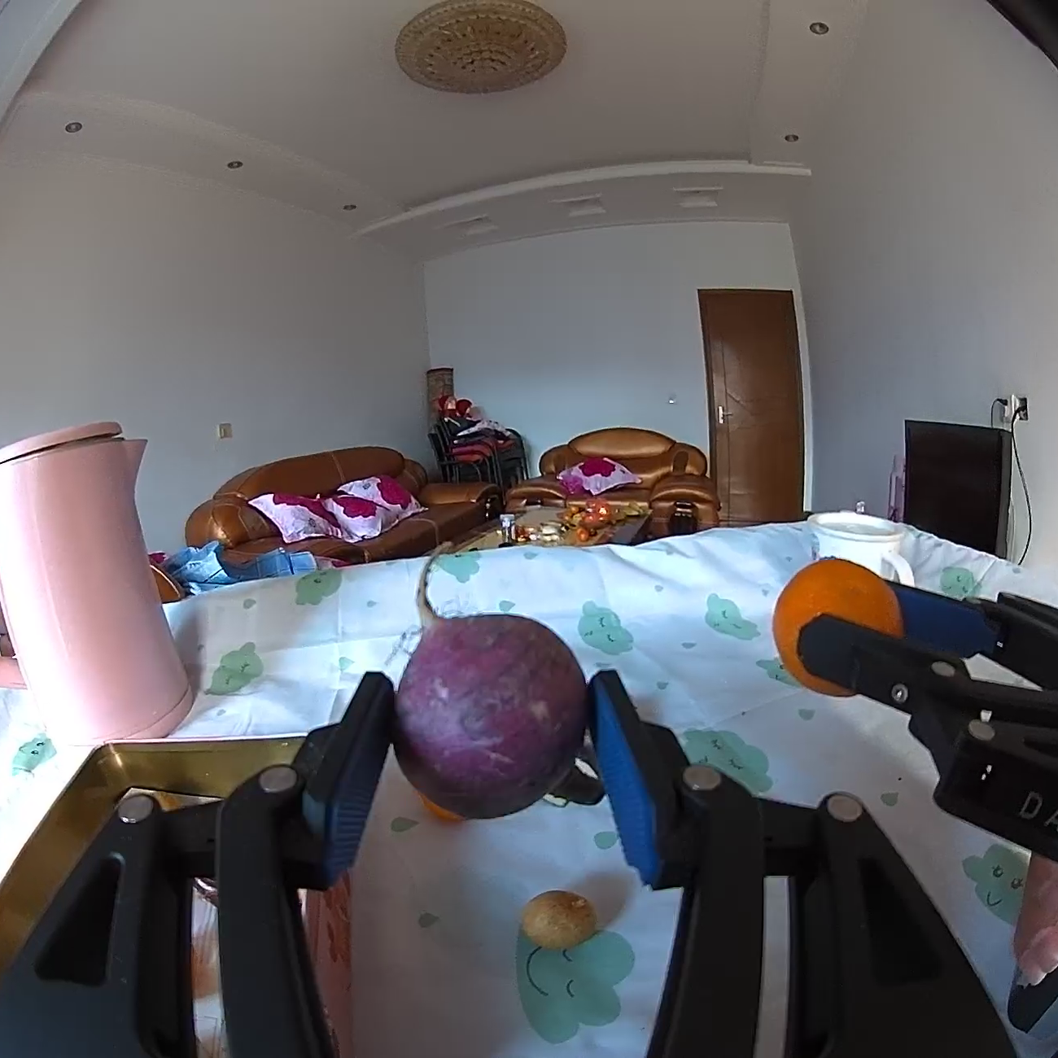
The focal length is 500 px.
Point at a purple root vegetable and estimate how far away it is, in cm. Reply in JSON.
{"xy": [492, 717], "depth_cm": 9.4}
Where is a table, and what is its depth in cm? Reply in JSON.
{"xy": [667, 636], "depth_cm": 40.9}
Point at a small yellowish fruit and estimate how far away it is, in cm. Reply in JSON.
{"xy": [559, 920], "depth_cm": 14.2}
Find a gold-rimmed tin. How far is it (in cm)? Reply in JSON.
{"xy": [98, 782], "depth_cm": 19.1}
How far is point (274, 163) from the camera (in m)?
2.22
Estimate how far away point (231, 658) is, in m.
0.39
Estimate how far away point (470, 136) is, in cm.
238.2
